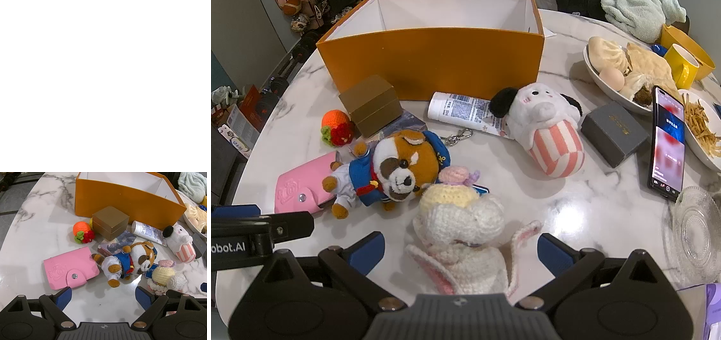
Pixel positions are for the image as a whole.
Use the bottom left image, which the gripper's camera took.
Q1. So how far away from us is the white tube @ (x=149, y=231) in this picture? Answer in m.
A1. Close to 0.329 metres.

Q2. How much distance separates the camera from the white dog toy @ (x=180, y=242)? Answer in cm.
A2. Estimated at 30.2 centimetres.

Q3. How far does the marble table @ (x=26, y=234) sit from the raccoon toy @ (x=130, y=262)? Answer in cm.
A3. 27.4 centimetres or so.

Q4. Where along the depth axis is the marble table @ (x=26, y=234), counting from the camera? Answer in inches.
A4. Close to 11.1 inches.

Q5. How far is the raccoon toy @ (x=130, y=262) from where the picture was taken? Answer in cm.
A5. The camera is 22.8 centimetres from the raccoon toy @ (x=130, y=262).

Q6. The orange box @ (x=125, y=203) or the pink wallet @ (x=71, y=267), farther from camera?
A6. The orange box, it's more distant.

